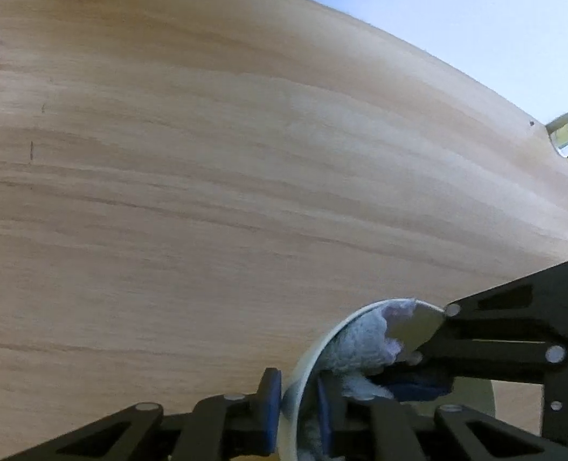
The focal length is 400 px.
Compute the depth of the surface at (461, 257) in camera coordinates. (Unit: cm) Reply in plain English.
Seen from the camera, the surface at (461, 257) lies at a depth of 26.7 centimeters.
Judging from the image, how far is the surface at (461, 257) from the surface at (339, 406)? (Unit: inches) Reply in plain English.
The vector from the surface at (461, 257) to the surface at (339, 406) has a length of 8.1 inches.
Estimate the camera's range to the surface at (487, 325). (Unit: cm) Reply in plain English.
Seen from the camera, the surface at (487, 325) lies at a depth of 12.6 centimeters.
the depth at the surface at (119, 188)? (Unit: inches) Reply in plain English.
Along the camera's viewing axis, the surface at (119, 188) is 7.6 inches out.
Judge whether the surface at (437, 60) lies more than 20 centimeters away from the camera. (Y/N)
Y
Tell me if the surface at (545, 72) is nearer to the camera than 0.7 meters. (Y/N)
Y
